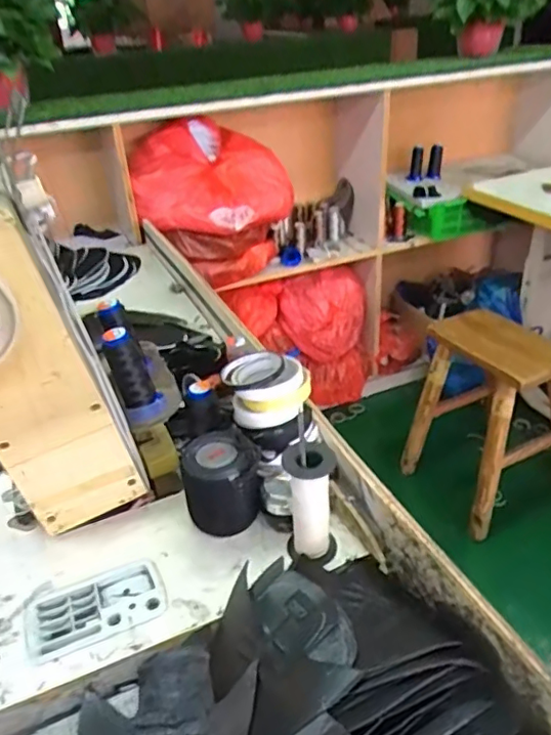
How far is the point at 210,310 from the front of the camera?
54.77 inches

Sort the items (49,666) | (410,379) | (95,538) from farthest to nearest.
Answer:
(410,379) → (95,538) → (49,666)

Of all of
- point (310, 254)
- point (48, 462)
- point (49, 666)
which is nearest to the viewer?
point (49, 666)

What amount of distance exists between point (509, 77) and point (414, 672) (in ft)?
8.239

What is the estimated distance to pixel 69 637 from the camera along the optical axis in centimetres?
63.6

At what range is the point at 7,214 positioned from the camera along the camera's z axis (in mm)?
541

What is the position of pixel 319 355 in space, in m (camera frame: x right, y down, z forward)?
(0.173, -0.047, 2.317)

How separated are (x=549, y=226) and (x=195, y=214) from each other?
4.091ft

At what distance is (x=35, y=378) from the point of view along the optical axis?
599 millimetres

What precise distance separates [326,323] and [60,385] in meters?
1.631

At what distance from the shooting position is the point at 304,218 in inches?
93.50

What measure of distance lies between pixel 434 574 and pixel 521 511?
57.92 inches

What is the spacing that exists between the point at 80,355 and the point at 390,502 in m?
0.388

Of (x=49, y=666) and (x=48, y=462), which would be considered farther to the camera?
(x=48, y=462)

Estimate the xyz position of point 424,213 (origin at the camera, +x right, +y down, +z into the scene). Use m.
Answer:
(0.580, -0.600, 2.267)

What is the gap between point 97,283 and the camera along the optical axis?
4.991ft

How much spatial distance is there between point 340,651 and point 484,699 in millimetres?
133

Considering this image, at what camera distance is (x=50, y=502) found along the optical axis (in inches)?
28.00

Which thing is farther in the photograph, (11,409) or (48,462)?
(48,462)

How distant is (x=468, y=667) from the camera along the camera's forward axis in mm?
531

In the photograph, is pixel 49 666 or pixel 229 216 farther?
pixel 229 216

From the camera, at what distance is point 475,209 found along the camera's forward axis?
2289mm

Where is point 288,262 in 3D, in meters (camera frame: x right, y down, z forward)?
(0.048, -0.396, 2.200)
